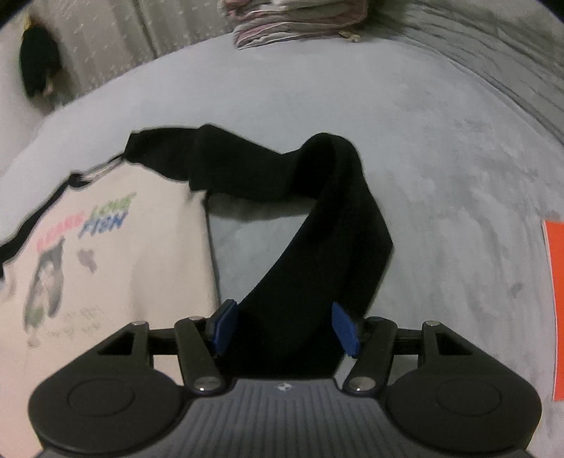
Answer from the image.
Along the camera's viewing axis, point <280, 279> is 15.6 centimetres out.
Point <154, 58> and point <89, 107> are 164.6 centimetres apart.
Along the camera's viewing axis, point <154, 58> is 179.9 centimetres out.
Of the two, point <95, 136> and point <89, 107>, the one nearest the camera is point <95, 136>.
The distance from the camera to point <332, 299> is 15.1 centimetres.
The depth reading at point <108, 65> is 168.5 centimetres.
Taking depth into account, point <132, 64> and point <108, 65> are 27.2 centimetres apart.
